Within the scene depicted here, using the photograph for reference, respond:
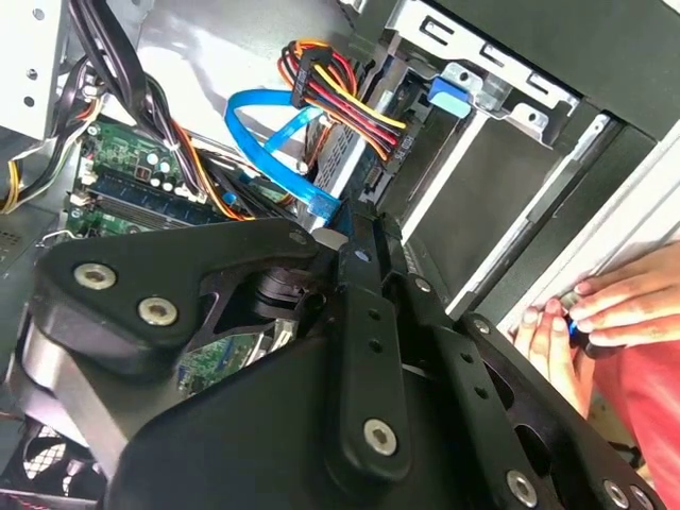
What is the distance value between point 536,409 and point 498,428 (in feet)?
0.10

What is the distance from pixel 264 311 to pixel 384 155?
95 millimetres

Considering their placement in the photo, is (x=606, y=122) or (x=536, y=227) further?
(x=536, y=227)

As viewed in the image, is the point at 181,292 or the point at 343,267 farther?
the point at 343,267

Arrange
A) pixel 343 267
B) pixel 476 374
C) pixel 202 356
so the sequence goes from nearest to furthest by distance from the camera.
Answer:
pixel 476 374 < pixel 343 267 < pixel 202 356

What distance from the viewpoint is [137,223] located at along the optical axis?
33.5 cm

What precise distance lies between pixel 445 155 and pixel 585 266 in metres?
0.33

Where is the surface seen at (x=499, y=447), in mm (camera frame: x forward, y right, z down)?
(73, 28, 34)

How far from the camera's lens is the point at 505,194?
0.23m

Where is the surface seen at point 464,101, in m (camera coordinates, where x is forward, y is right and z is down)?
(0.165, 0.050, -0.059)

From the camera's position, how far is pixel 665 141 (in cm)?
36.5

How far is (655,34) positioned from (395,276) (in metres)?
0.13

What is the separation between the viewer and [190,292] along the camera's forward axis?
79 mm

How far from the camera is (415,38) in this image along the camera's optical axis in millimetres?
146

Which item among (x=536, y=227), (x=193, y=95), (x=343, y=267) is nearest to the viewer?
(x=343, y=267)

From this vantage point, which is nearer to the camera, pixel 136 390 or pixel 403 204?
pixel 136 390

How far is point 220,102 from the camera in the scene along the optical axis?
31.3cm

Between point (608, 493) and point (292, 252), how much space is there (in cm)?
8.4

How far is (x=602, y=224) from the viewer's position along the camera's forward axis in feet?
1.34

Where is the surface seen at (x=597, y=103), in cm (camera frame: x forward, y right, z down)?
(16.0, 10.0, -5.7)

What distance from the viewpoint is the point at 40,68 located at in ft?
0.47

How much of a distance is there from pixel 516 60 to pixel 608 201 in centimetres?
7.7

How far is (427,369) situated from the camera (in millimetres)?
98
